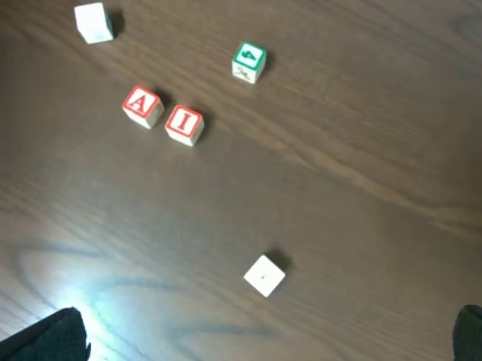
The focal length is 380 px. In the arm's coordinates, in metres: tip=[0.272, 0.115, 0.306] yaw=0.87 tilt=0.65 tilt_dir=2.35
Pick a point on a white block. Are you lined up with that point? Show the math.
White block: pixel (92, 19)
Where the gripper would land if it went straight down: (244, 295)
Offset right in the picture ≈ -0.174 m
Offset up in the picture ≈ 0.295 m
Picture right, in the arm's axes = (cos(yaw), sin(yaw)) = (cos(0.87), sin(0.87)) = (0.645, 0.764)
Picture up, in the arm's axes = (-sin(yaw), cos(yaw)) = (-0.764, 0.645)
Move = offset right * picture right + offset up * picture up = -0.174 * (0.645, 0.764) + 0.295 * (-0.764, 0.645) = (-0.338, 0.057) m
Goal = tip + move = (0.272, 0.115) + (-0.338, 0.057) = (-0.066, 0.172) m
Distance to move = sqrt((-0.338)^2 + 0.057^2) = 0.343 m
Lined up (within 0.02 m)? 0.343 >= 0.02, so no
